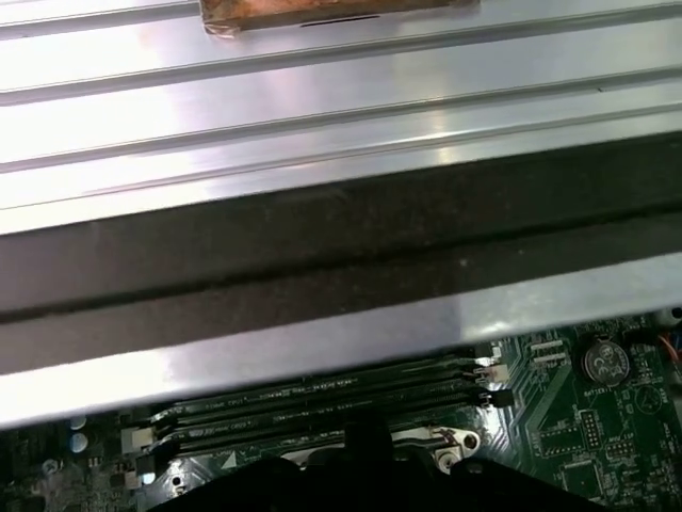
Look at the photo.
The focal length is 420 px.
Question: Please report the distance between the lens and pixel (308, 75). (Unit: m) Reply in plain English.
Answer: Pixel (308, 75) sits about 0.232 m away.

Question: So which is further, pixel (318, 234) or pixel (593, 61)? Reply in plain English.
Answer: Pixel (593, 61) lies farther out.

Question: Please report the distance between the lens and the case wall at pixel (320, 267). (Unit: m) Reply in plain English.
Answer: The case wall at pixel (320, 267) sits about 0.042 m away.

Question: I'd like the distance from the camera to pixel (200, 468). (Unit: m) Reply in plain English.
Answer: Pixel (200, 468) sits about 0.177 m away.

Question: please estimate depth for pixel (602, 366)
(Unit: m) Reply in plain English.
Answer: Estimated at 0.185 m.

Question: Calculate the distance from the case wall at pixel (320, 267) to pixel (602, 366). (Unit: m) Reply in plain English.
Answer: That's roughly 0.190 m.

